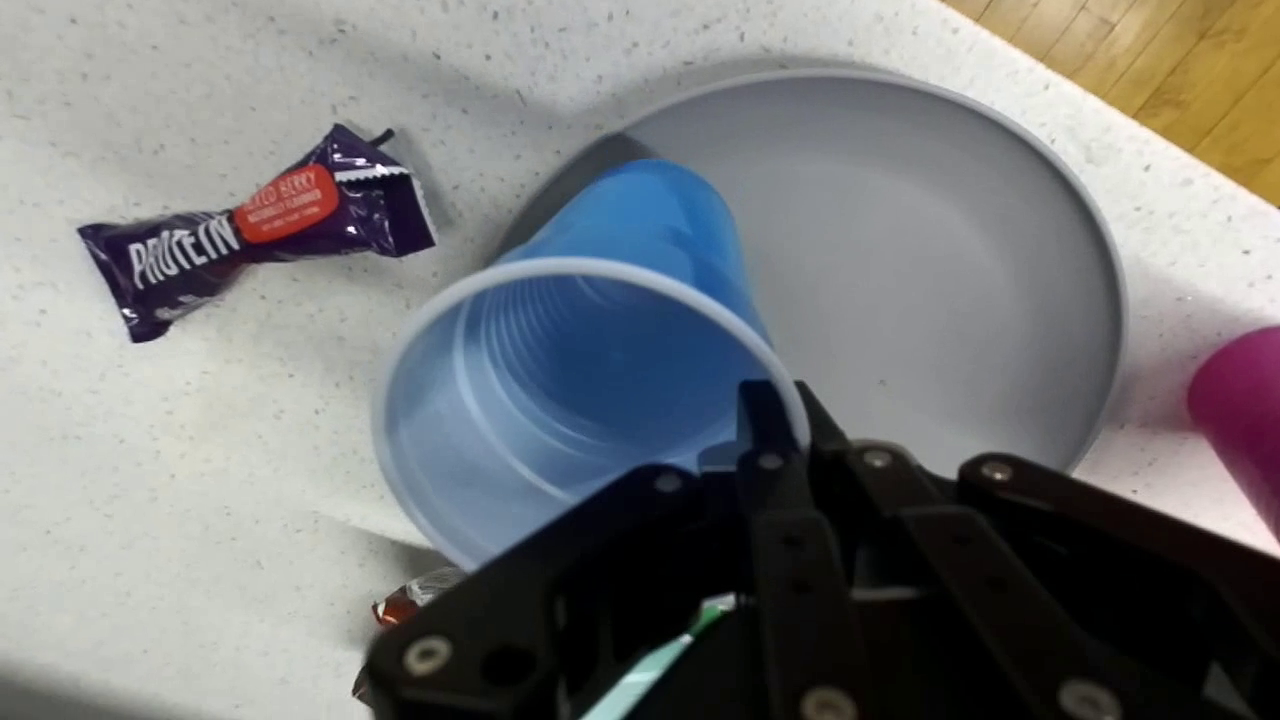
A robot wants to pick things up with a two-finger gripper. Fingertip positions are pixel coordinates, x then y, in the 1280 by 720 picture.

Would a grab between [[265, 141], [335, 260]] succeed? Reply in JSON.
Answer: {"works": true}

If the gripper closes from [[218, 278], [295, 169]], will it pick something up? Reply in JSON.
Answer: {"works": false, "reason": "too_narrow"}

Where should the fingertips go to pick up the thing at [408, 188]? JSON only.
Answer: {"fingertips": [[224, 166], [299, 274]]}

